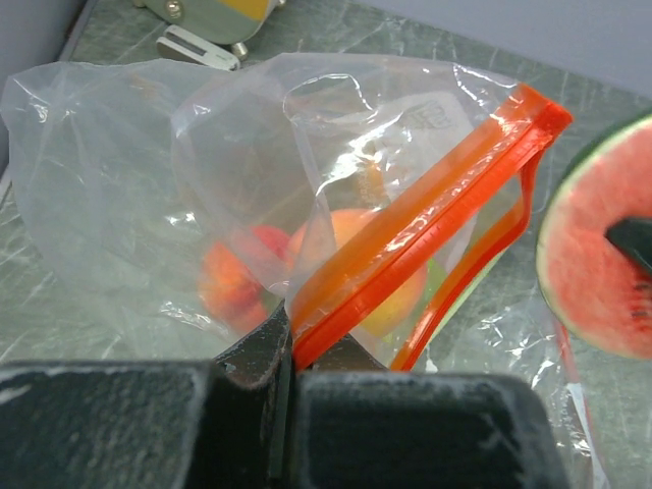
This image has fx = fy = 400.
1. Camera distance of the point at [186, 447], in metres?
Roughly 0.035 metres.
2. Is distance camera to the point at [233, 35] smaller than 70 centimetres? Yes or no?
Yes
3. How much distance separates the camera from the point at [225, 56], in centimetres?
Roughly 52.2 centimetres.
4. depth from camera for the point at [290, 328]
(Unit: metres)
Maybe 0.102 metres.
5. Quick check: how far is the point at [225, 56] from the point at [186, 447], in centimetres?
Roughly 56.9 centimetres.
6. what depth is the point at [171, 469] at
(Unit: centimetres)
It's roughly 3.2 centimetres from the lens.
